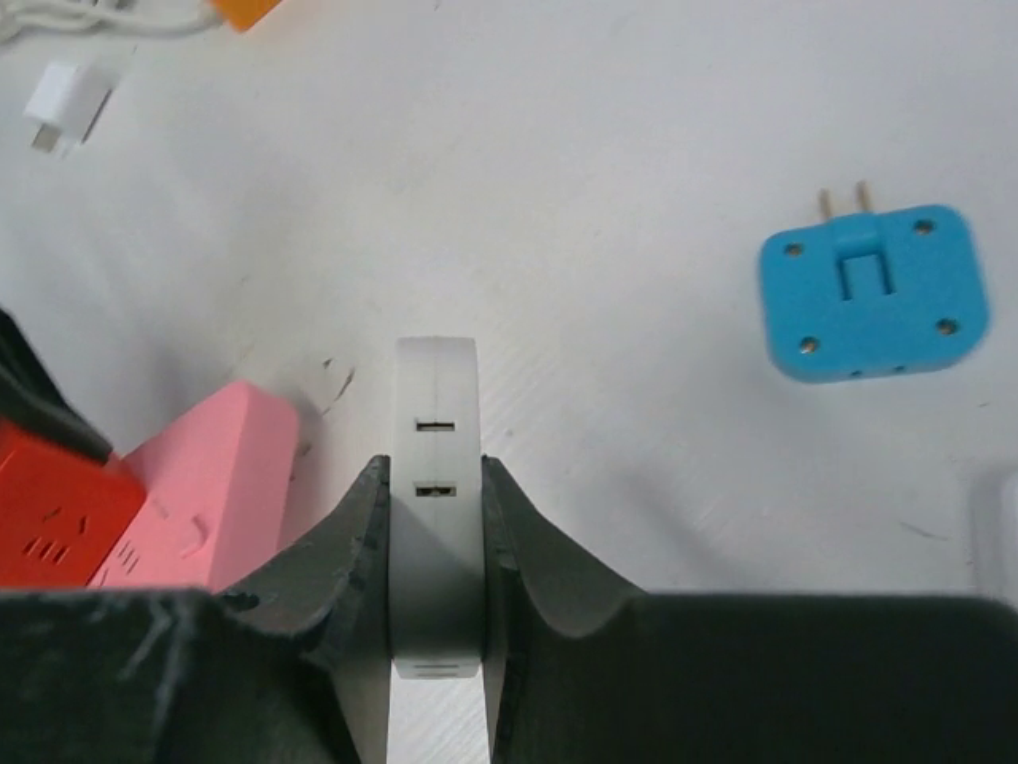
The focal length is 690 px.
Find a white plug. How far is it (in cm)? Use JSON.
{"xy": [72, 91], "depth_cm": 44.8}
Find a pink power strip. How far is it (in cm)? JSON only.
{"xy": [213, 465], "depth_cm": 27.9}
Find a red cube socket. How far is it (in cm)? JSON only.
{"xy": [26, 510], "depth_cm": 26.4}
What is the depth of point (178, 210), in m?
0.405
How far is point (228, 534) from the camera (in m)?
0.264
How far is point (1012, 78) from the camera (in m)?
0.243
